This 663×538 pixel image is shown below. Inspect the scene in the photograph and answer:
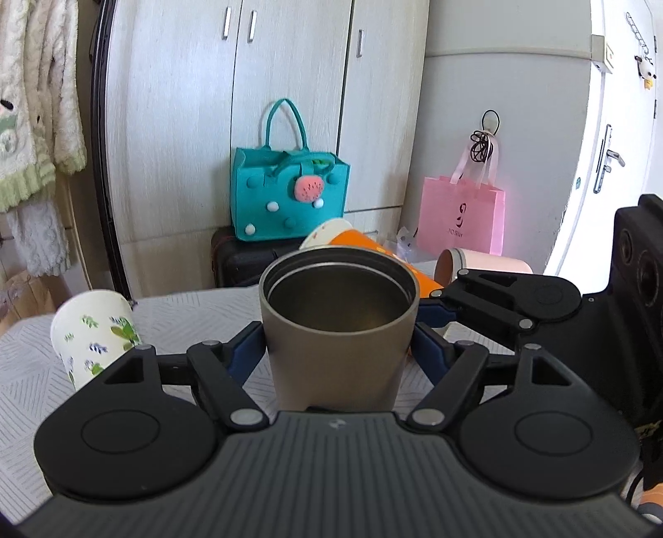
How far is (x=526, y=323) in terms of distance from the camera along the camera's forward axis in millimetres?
126

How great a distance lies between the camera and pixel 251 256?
72.6 centimetres

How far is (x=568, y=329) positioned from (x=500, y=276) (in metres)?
0.060

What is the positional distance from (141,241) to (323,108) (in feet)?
2.157

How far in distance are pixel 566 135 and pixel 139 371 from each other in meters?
0.897

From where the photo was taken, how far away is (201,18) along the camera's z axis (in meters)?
0.554

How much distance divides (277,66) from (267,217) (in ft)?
1.410

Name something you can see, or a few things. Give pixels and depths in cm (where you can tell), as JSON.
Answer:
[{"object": "tan steel tumbler", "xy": [337, 327]}, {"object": "pink cup", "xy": [483, 262]}, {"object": "counter", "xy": [28, 373]}, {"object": "leaf-print paper cup", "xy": [93, 332], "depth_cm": 13.5}]

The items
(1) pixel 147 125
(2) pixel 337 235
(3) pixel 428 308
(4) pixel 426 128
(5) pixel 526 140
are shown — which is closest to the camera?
(3) pixel 428 308

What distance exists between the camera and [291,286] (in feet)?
0.516

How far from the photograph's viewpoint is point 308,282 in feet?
0.533

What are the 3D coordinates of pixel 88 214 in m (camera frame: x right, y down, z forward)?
(-0.832, -0.135, 0.792)

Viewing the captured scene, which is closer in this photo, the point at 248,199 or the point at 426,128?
the point at 248,199

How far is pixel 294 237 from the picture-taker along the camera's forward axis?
78.8cm

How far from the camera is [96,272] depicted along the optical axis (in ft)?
2.782

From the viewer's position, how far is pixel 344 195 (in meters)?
0.790

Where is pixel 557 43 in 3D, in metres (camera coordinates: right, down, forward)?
(0.602, -0.572, 0.513)

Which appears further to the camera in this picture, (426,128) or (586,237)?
(426,128)
